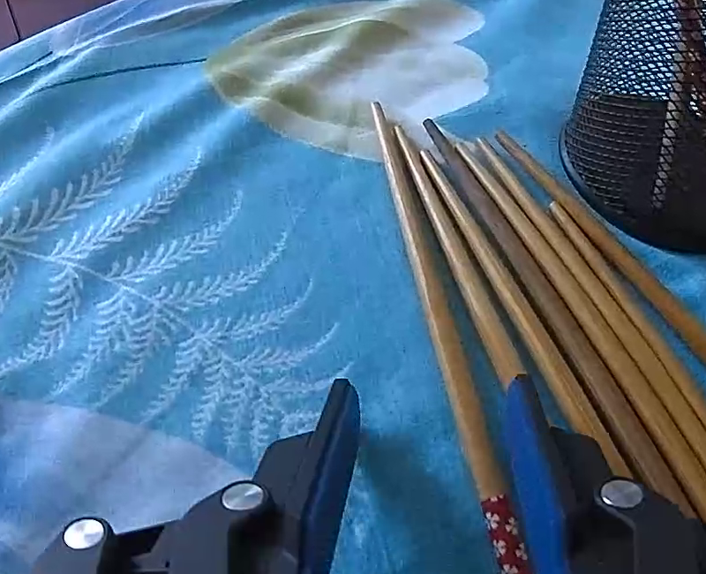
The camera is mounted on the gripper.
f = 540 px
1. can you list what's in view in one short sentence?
there are several wooden chopsticks, a black mesh holder, a blue patterned cloth and the two gripper fingers.
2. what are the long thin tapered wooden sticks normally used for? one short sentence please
they look like chopsticks, which are used for picking up and eating food.
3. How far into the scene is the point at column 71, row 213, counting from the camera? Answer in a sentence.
It's 6.9in away.
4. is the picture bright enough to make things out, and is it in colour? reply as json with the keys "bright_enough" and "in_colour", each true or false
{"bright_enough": true, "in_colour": true}
